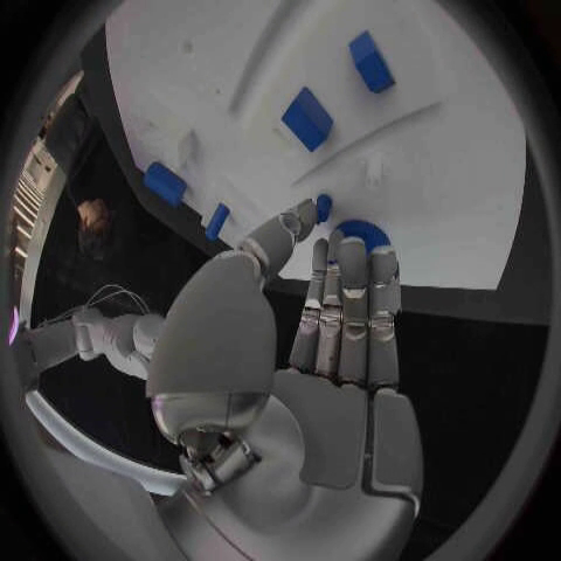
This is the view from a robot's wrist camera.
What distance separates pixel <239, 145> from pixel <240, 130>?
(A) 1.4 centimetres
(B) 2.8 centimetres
A
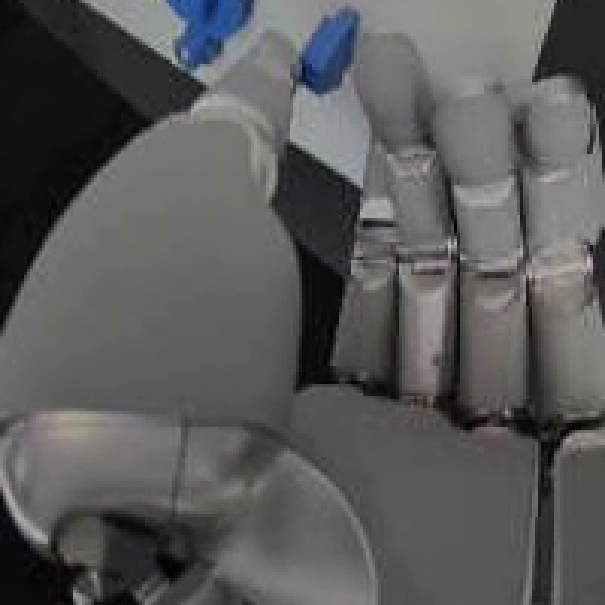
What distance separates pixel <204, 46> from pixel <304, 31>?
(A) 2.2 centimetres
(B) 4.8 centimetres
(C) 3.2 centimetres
B
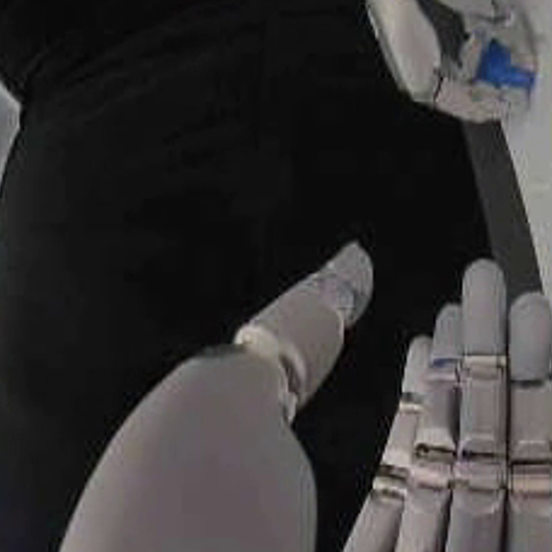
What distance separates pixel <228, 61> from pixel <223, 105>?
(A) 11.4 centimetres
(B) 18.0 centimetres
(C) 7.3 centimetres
B
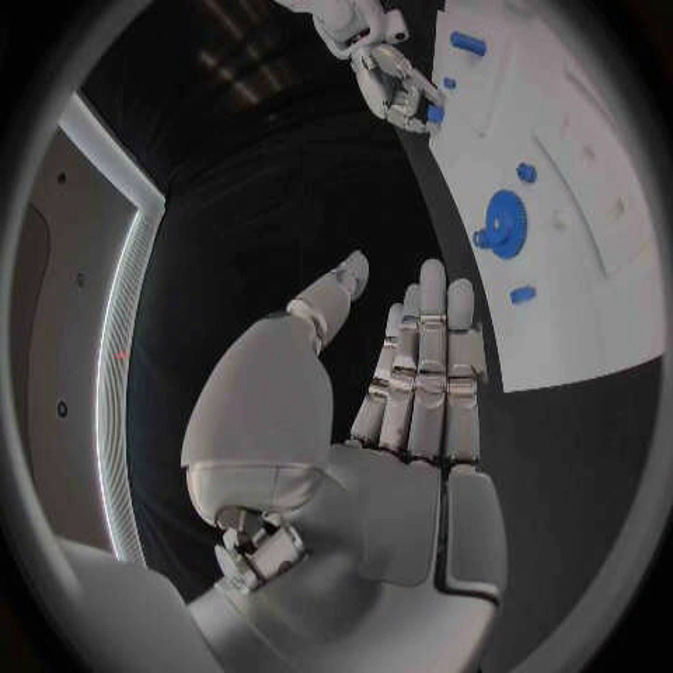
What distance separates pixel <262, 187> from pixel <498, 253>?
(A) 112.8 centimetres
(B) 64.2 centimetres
A
